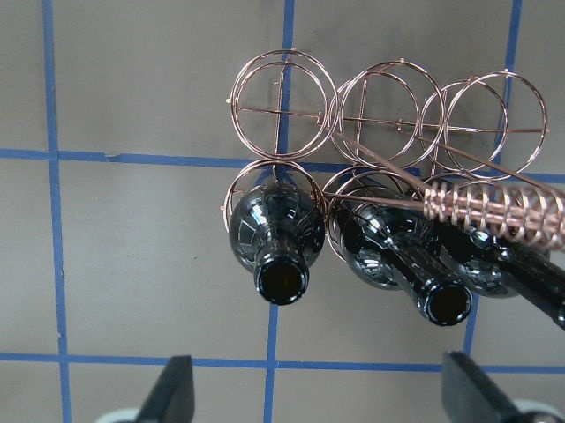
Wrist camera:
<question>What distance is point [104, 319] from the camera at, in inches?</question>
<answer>18.6</answer>
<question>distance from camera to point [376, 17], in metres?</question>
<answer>0.419</answer>
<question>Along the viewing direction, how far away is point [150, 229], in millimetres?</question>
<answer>454</answer>
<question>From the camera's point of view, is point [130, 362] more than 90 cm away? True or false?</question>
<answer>False</answer>
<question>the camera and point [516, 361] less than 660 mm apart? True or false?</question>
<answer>True</answer>
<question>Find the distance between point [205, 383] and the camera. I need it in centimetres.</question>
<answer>49.4</answer>
